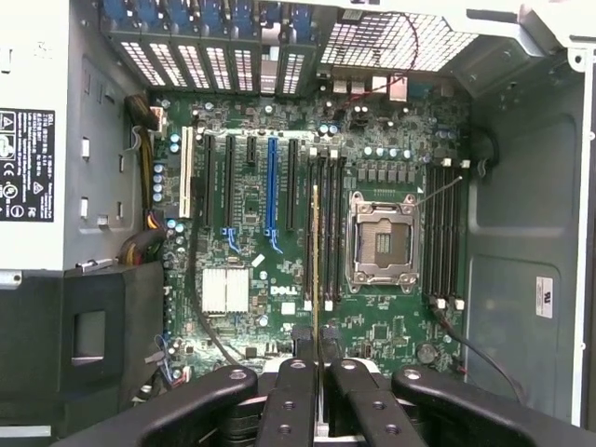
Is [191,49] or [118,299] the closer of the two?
[118,299]

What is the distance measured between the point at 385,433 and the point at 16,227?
22.8 centimetres

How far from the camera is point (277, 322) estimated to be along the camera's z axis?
369mm

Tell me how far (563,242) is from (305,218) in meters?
0.214

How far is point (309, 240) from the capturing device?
1.214ft

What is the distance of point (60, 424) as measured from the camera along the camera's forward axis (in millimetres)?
219

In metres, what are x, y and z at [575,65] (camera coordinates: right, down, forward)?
(0.183, -0.107, 0.238)

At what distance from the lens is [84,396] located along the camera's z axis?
0.734 feet

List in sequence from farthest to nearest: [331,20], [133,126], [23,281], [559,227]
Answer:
[133,126], [559,227], [331,20], [23,281]

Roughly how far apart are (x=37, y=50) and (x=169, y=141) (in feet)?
0.492

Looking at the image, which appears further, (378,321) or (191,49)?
(378,321)

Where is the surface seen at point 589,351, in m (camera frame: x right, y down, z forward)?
(0.193, 0.082, 0.240)

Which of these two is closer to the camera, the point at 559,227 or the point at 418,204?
the point at 559,227

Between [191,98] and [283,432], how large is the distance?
34.6 cm

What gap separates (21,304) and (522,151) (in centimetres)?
38.2

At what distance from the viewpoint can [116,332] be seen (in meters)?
0.238

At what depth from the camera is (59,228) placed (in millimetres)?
211

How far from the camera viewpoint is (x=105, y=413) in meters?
0.238

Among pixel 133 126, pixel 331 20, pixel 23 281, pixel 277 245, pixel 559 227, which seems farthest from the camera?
pixel 277 245

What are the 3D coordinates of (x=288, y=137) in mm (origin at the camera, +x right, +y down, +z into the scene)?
(-9, -91, 368)

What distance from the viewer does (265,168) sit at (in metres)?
0.366

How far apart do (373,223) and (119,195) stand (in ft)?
0.776

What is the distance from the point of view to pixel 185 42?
0.260 meters
